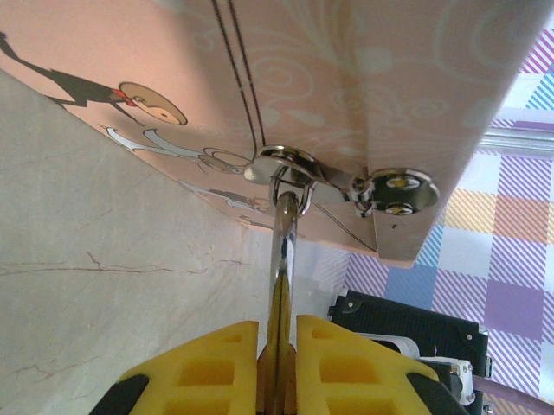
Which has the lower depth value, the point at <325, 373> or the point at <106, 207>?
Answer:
point at <325, 373>
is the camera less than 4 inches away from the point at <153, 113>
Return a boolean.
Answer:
True
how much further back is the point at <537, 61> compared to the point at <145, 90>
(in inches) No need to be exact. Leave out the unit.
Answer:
19
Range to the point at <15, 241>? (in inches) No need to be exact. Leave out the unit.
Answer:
3
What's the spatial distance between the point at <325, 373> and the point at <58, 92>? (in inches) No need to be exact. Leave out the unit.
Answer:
3
